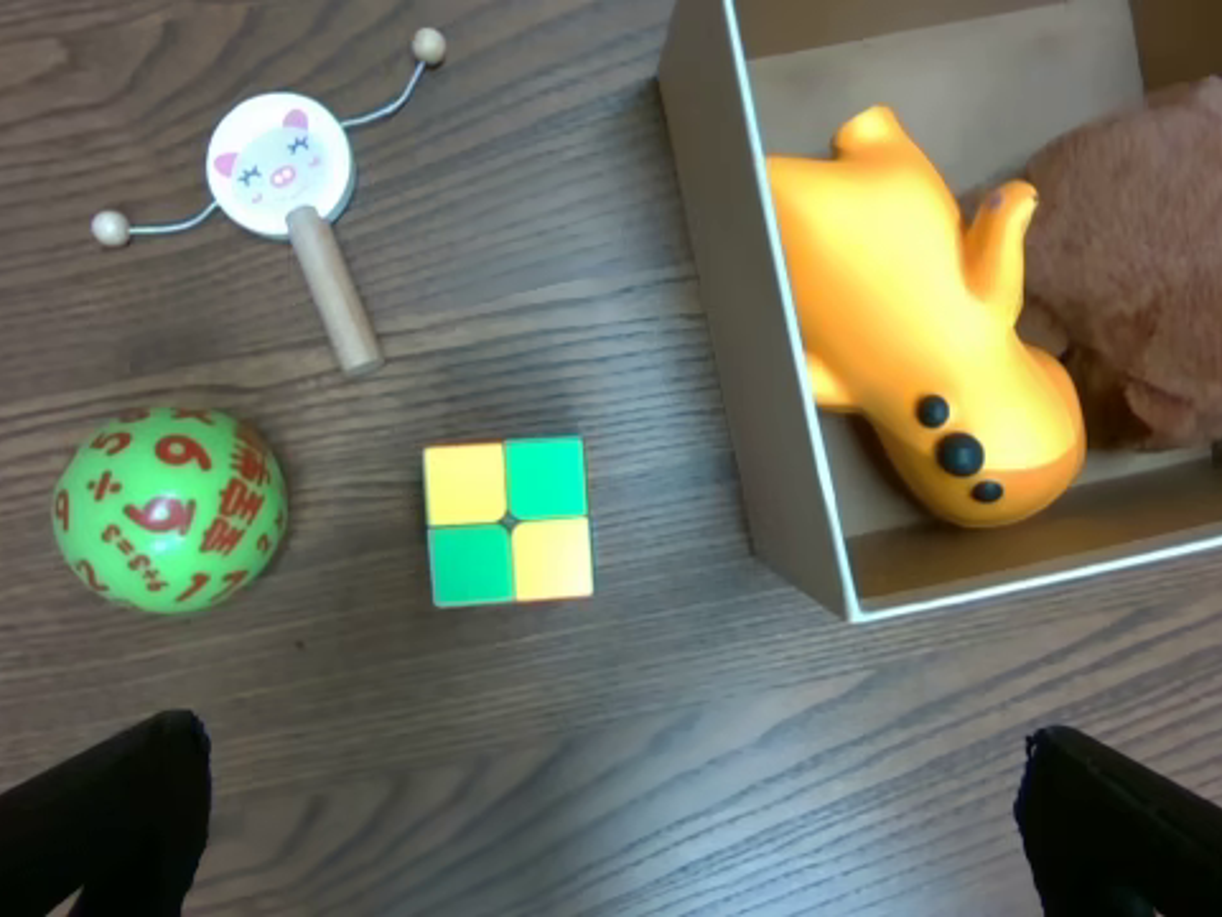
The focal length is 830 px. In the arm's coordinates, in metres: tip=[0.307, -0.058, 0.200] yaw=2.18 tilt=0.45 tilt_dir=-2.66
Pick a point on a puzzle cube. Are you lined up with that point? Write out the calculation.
Puzzle cube: at (507, 520)
Where the gripper would land: (584, 563)
Offset right in the image ≈ -0.024 m
Offset up in the image ≈ 0.013 m
Image right, in the arm's axes = (cos(yaw), sin(yaw)) = (cos(2.18), sin(2.18)) = (-0.572, 0.820)
Image up, in the arm's axes = (-sin(yaw), cos(yaw)) = (-0.820, -0.572)
Move = offset right × image right + offset up × image up = -0.024 × (-0.572, 0.820) + 0.013 × (-0.820, -0.572) = (0.003, -0.027) m
New position = tip + move = (0.307, -0.058) + (0.003, -0.027) = (0.310, -0.085) m
Distance to move = √(0.003² + (-0.027)²) = 0.027 m
Lined up (within 0.02 m)? 0.027 ≥ 0.02, so no
